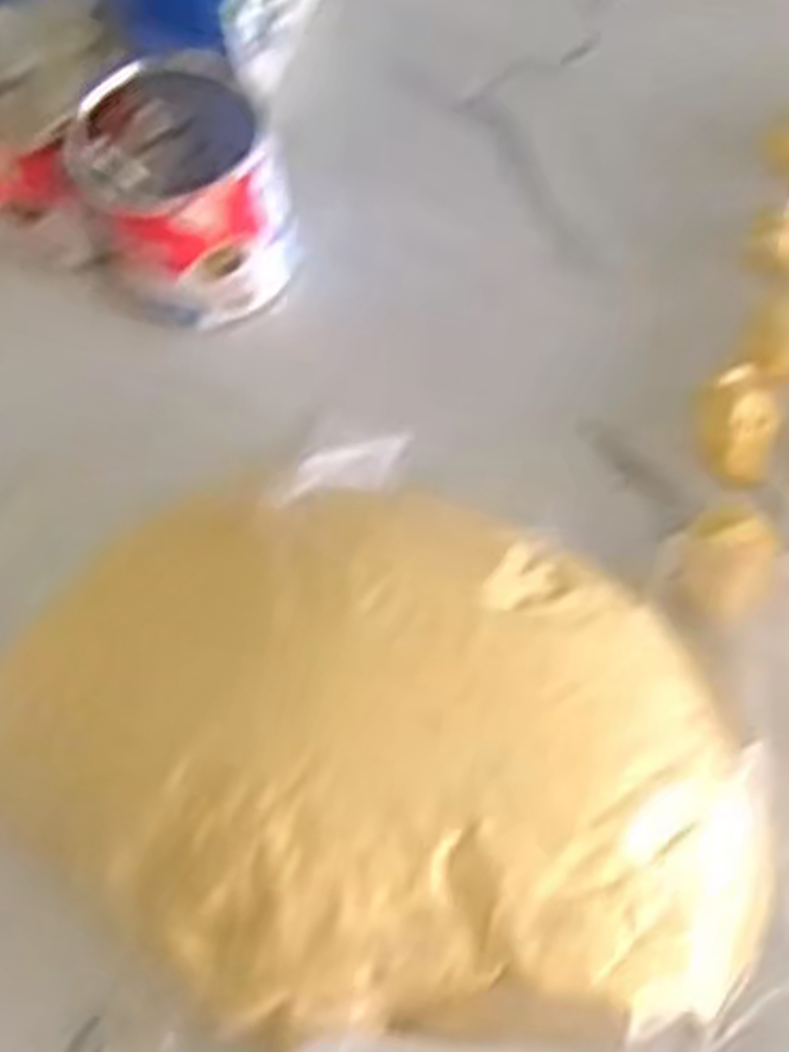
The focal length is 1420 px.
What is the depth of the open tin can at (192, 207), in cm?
57.0
